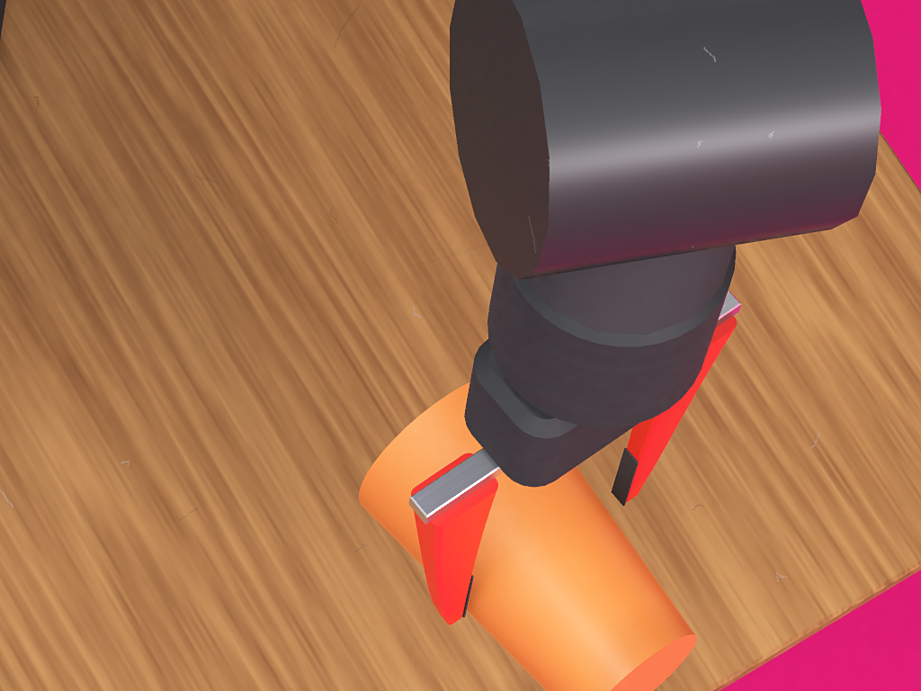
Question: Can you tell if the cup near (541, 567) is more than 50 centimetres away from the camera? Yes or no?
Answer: yes

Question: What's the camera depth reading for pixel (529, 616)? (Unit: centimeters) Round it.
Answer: approximately 92 centimetres

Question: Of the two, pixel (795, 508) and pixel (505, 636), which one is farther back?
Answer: pixel (795, 508)

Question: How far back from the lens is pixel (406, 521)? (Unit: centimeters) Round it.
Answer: approximately 94 centimetres

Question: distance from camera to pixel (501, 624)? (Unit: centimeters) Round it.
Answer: approximately 93 centimetres

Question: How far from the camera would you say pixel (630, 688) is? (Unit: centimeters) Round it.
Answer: approximately 93 centimetres

